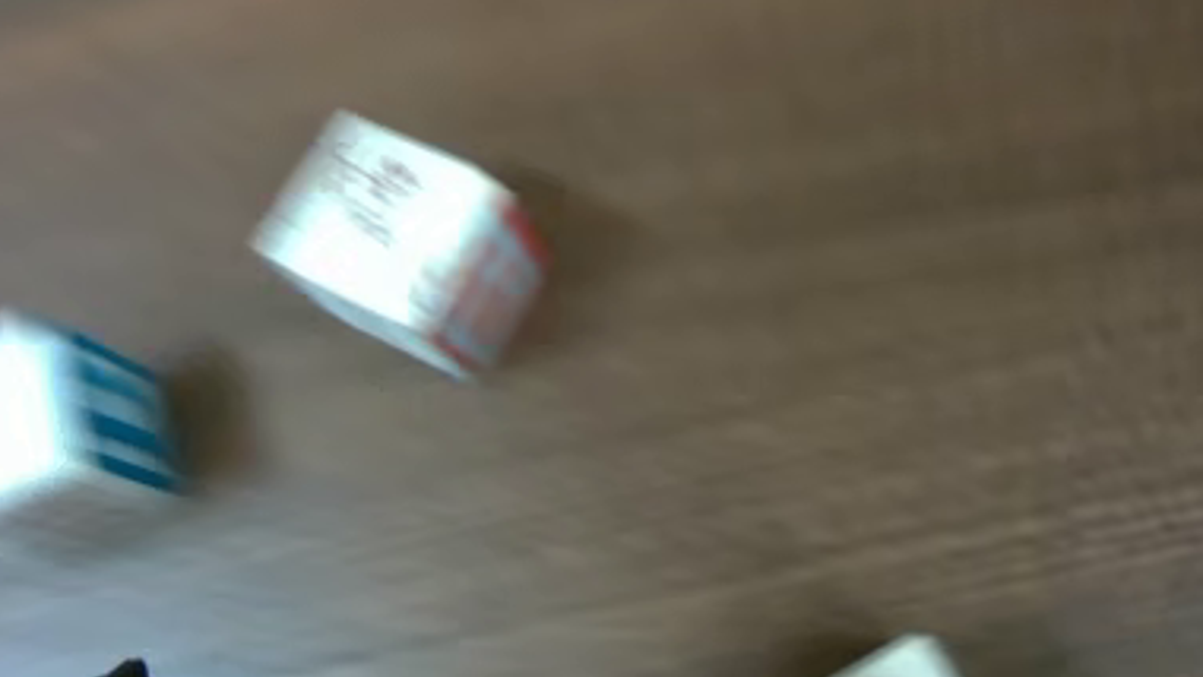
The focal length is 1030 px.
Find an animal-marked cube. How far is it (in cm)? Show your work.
Location: (397, 232)
Endpoints: (364, 326), (449, 156)
Size in pixels = √((449 - 364)² + (326 - 156)²) = 190 px
Real size ≈ 3.3 cm
Distance from the camera = focal length · real size / size in pixels = 1030 · 3.3 / 190 = 17.9 cm
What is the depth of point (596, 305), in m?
0.197
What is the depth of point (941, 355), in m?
0.184
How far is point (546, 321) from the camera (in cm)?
19.8
